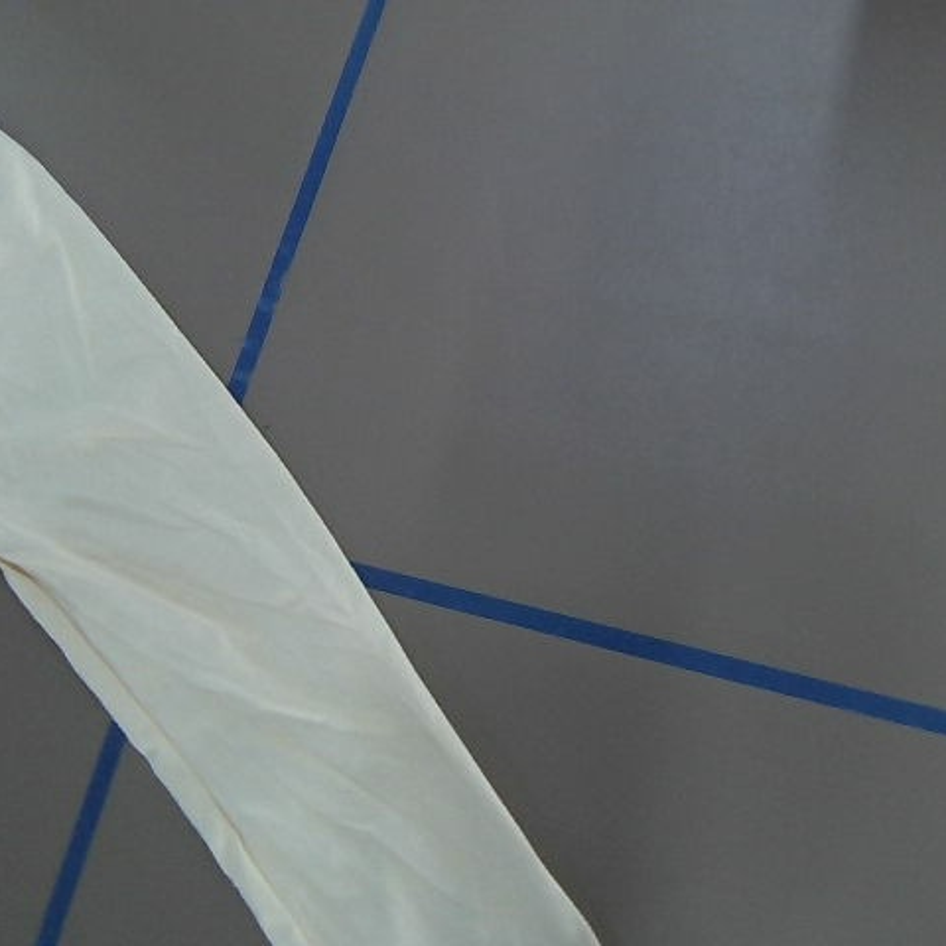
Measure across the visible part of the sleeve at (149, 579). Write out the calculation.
Real size ≈ 12.9 cm
Edges: (61, 648), (286, 472)
Apparent size = √((286 − 61)² + (648 − 472)²) = 286 px
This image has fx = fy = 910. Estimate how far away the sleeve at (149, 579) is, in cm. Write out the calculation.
Depth = focal length × real size / apparent size = 910 × 12.9 / 286 = 41.0 cm
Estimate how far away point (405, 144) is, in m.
0.466
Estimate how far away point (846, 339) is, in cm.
42.2
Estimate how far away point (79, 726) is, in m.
0.406
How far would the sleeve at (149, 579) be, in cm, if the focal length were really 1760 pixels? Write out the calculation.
Depth = focal length × real size / apparent size = 1760 × 12.9 / 286 = 79.4 cm
